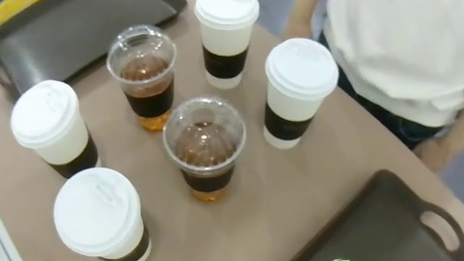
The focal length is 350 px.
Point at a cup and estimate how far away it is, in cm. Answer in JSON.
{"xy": [301, 66], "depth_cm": 40.5}
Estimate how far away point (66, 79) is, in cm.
56.5
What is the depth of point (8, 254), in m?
0.58
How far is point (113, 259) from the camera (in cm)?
37.8
